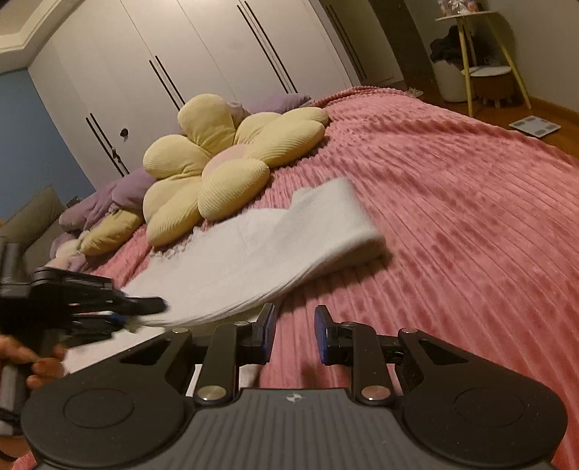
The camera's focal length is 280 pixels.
In the real scene, the yellow-legged side table seen at (465, 67) and the pink bedspread seen at (458, 218) are separated by 176.0 cm, point to point.
Along the camera's viewing axis, the pink bedspread seen at (458, 218) is 21.0 cm out.
Pixel (364, 273) and pixel (260, 209) sit about 21.5 cm from each other.
From pixel (473, 50) to pixel (162, 97) it is 234.7 cm.
The estimated depth of the yellow-legged side table seen at (465, 67) from the camera is 125.0 cm.
The camera's distance to pixel (325, 341) comes out to 9.3 cm.
